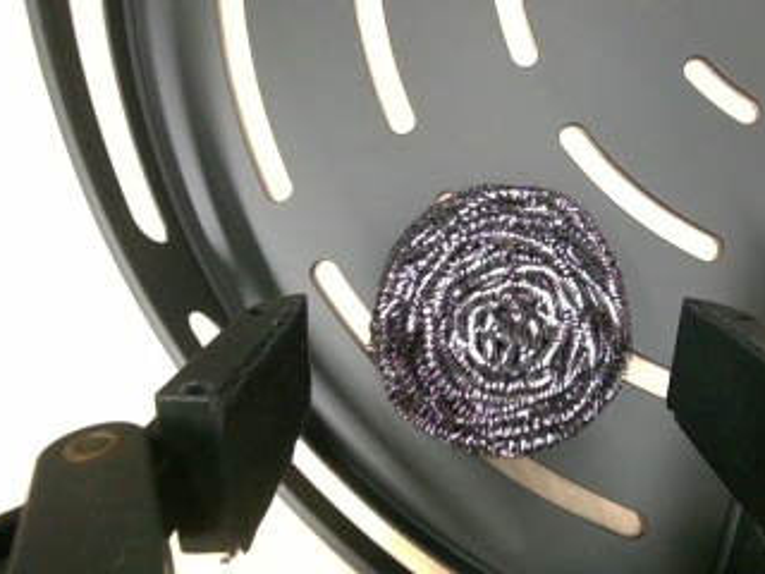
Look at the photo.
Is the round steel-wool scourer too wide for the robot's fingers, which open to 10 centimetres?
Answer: no
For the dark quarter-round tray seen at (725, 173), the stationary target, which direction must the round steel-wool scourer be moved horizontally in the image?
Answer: right
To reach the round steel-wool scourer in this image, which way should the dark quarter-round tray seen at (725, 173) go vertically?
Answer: down
